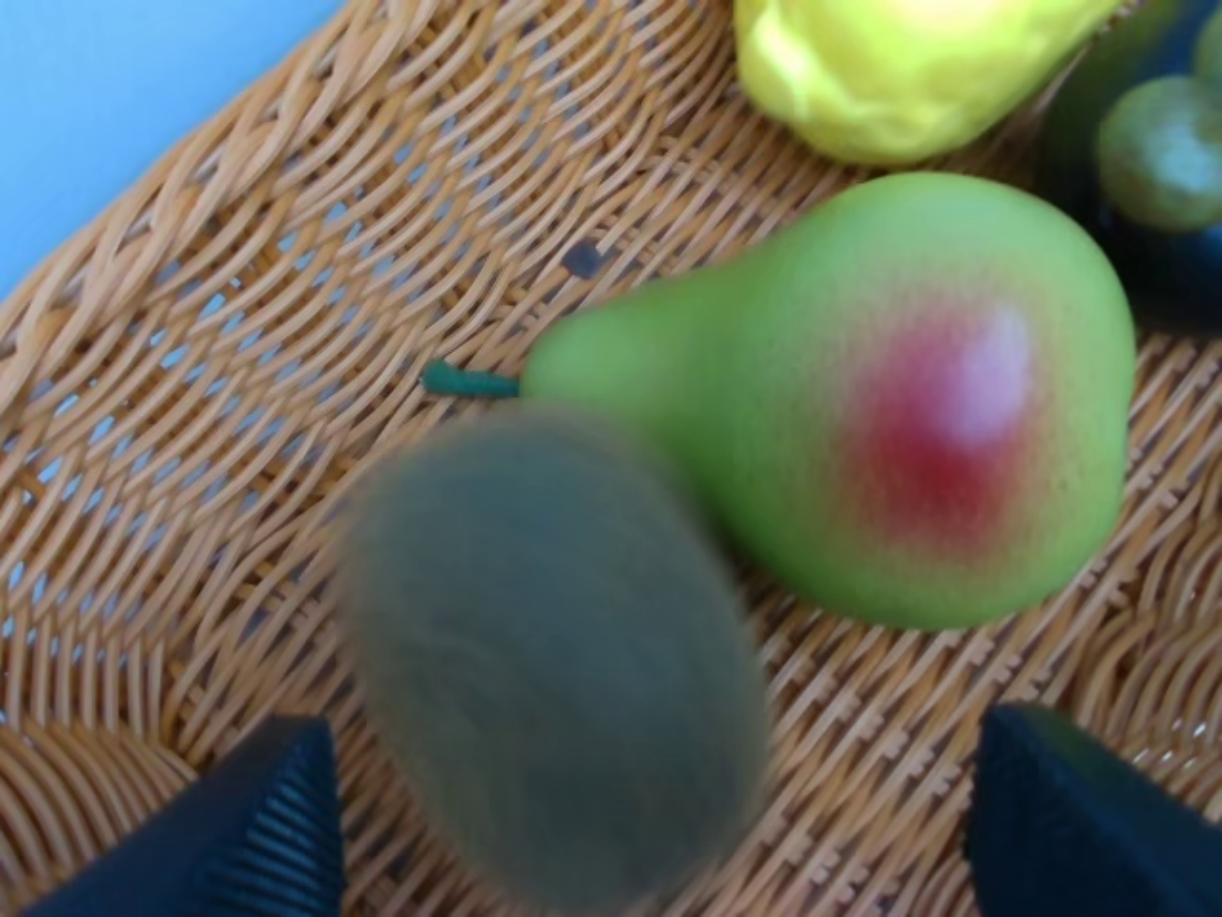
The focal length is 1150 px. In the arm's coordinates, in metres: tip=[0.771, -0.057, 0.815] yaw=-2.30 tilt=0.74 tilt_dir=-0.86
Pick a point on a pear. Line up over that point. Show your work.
Pear: at (898, 402)
Going straight down, the gripper lands at: (615, 772)
Error right in the image ≈ 0.037 m
Error up in the image ≈ 0.048 m
Image right, in the arm's axes = (cos(yaw), sin(yaw)) = (cos(-2.30), sin(-2.30)) = (-0.666, -0.746)
Image up, in the arm's axes = (-sin(yaw), cos(yaw)) = (0.746, -0.666)
Move = error right · image right + error up · image up = 0.037 · (-0.666, -0.746) + 0.048 · (0.746, -0.666) = (0.011, -0.060) m
Goal = tip + move = (0.771, -0.057) + (0.011, -0.060) = (0.782, -0.117) m
Distance to move = √(0.011² + (-0.060)²) = 0.061 m
Lined up before moving (within 0.02 m)? 0.061 ≥ 0.02, so no
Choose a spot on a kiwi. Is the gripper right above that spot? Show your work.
Kiwi: at (554, 679)
Going straight down, the gripper lands at: (615, 772)
Error right in the image ≈ -0.008 m
Error up in the image ≈ 0.012 m
Image right, in the arm's axes = (cos(yaw), sin(yaw)) = (cos(-2.30), sin(-2.30)) = (-0.666, -0.746)
Image up, in the arm's axes = (-sin(yaw), cos(yaw)) = (0.746, -0.666)
Move = error right · image right + error up · image up = -0.008 · (-0.666, -0.746) + 0.012 · (0.746, -0.666) = (0.014, -0.002) m
Goal = tip + move = (0.771, -0.057) + (0.014, -0.002) = (0.785, -0.059) m
Distance to move = √(0.014² + (-0.002)²) = 0.014 m
Lined up (within 0.02 m)? 0.014 < 0.02, so yes
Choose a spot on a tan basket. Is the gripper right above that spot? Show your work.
Tan basket: at (230, 383)
Going straight down, the gripper lands at: (615, 772)
Error right in the image ≈ -0.062 m
Error up in the image ≈ 0.067 m
Image right, in the arm's axes = (cos(yaw), sin(yaw)) = (cos(-2.30), sin(-2.30)) = (-0.666, -0.746)
Image up, in the arm's axes = (-sin(yaw), cos(yaw)) = (0.746, -0.666)
Move = error right · image right + error up · image up = -0.062 · (-0.666, -0.746) + 0.067 · (0.746, -0.666) = (0.091, 0.002) m
Goal = tip + move = (0.771, -0.057) + (0.091, 0.002) = (0.862, -0.055) m
Distance to move = √(0.091² + 0.002²) = 0.091 m
Lined up (within 0.02 m)? 0.091 ≥ 0.02, so no
